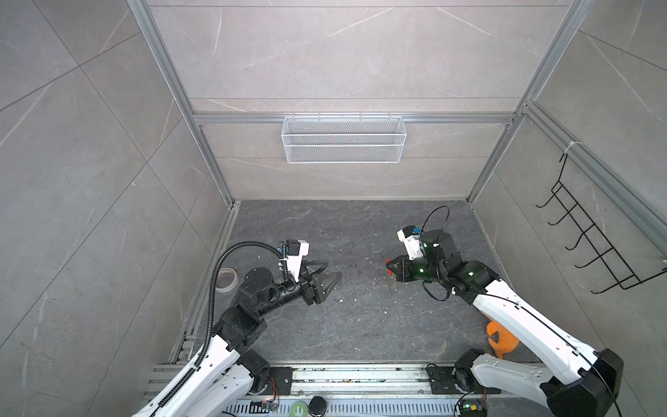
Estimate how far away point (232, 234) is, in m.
1.109
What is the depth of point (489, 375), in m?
0.596
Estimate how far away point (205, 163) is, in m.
1.056
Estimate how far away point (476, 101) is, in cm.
91.7
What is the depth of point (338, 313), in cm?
88.8
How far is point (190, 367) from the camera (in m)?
0.457
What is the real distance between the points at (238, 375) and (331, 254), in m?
0.523
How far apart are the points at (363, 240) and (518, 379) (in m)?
0.668
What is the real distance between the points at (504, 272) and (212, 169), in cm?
129.5
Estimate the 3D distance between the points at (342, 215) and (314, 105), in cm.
48.3
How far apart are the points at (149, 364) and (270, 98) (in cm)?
92.6
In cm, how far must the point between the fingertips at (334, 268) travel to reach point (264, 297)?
19.2
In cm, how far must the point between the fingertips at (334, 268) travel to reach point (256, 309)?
21.1
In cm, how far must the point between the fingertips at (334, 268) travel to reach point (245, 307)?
22.4
